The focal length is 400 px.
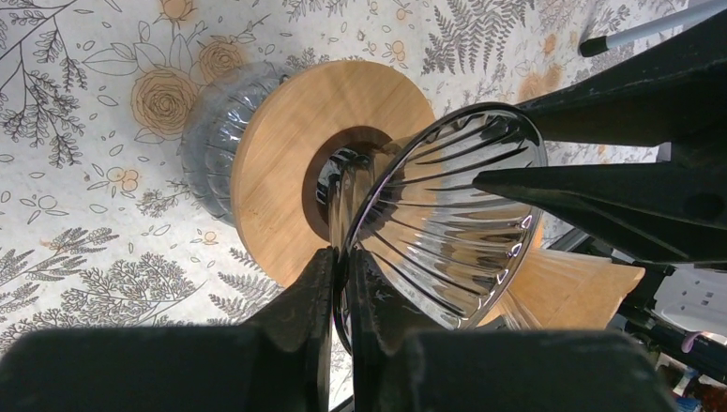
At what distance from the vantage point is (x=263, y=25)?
0.835 ft

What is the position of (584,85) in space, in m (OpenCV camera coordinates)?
(0.076, -0.041, 0.140)

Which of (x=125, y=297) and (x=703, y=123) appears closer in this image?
(x=703, y=123)

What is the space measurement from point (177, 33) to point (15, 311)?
0.605 feet

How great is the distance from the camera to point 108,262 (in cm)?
24.3

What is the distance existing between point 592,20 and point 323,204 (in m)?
0.448

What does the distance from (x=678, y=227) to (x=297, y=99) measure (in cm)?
14.7

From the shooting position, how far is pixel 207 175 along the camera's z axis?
0.865 feet

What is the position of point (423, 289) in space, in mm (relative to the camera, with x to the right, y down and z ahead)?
(29, 40, 195)

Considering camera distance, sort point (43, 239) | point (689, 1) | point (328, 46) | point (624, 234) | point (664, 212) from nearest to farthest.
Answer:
point (664, 212) → point (624, 234) → point (43, 239) → point (328, 46) → point (689, 1)

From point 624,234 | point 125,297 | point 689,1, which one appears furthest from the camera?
point 689,1

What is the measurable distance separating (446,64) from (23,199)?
1.043 ft

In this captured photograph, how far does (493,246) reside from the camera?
0.620 feet

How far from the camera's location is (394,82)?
0.196 metres

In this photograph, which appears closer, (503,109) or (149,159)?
(503,109)

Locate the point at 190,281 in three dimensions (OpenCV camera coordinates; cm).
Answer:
(-12.2, 5.3, 28.0)

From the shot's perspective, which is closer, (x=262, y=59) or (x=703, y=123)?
(x=703, y=123)

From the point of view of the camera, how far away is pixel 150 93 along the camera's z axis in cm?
22.9

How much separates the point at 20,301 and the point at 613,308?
34.9cm

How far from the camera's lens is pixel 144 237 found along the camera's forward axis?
252mm

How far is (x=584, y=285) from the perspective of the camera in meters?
0.259

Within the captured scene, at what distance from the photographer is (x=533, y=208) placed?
0.591 feet
